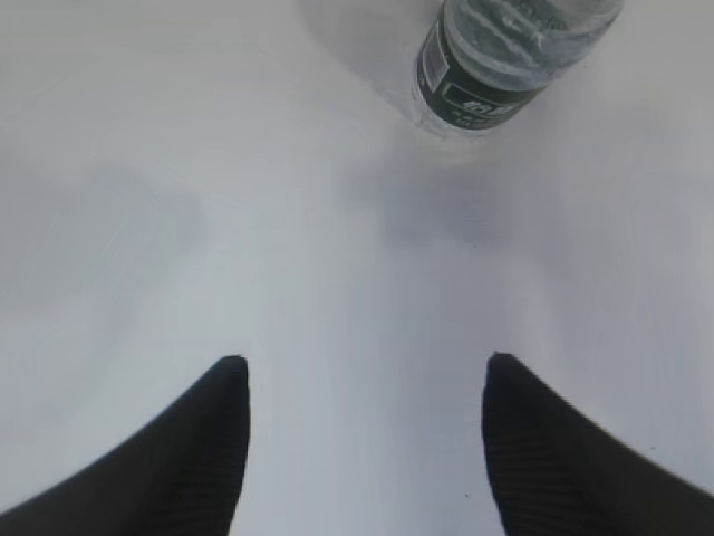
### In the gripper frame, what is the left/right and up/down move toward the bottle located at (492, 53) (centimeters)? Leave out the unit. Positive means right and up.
[4.6, 6.8]

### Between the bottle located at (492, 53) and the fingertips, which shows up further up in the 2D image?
the bottle located at (492, 53)

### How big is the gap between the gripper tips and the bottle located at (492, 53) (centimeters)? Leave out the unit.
13.7

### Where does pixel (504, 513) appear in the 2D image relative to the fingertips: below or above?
below

